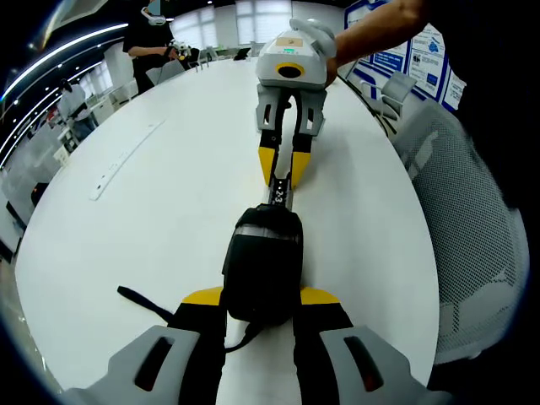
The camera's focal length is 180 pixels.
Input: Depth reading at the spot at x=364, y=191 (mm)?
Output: About 238 mm.
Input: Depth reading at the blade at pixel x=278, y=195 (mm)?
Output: About 220 mm.
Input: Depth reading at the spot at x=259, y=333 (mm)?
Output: About 134 mm.
